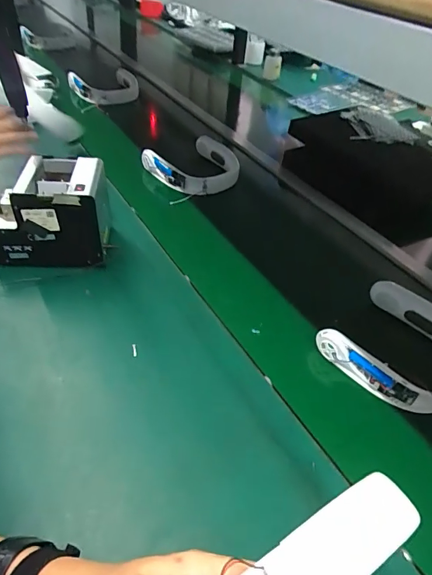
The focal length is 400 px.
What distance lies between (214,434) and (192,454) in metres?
0.04

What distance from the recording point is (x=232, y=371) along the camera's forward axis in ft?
1.92

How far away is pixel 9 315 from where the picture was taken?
628 millimetres

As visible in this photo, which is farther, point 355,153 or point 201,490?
point 355,153

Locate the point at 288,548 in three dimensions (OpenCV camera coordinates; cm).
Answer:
(4.6, 16.6, 25.4)

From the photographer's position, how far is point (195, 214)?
0.99 m

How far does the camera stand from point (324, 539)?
25.4cm

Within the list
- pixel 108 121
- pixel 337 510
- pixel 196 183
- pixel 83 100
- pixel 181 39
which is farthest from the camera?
pixel 181 39

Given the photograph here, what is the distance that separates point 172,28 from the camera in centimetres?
207.5

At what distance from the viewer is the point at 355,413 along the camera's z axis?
0.61 metres

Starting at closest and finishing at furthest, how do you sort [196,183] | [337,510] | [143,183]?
[337,510], [196,183], [143,183]

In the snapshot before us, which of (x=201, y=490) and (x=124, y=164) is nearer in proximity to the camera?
(x=201, y=490)

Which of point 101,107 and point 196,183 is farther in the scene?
point 101,107

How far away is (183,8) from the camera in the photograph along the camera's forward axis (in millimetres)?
2173

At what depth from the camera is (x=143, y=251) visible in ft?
2.52

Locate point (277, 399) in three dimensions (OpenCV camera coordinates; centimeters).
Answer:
(8.5, 15.5, 55.3)

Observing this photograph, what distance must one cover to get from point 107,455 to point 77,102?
3.865 ft

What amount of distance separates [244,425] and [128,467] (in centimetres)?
15.5

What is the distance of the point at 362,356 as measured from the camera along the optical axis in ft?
1.89

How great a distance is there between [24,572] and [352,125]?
1.23 meters

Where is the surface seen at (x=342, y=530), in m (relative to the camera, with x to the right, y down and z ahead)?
(0.082, 0.157, 0.258)

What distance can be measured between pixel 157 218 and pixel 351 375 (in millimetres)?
658

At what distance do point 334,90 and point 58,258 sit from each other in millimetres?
1433
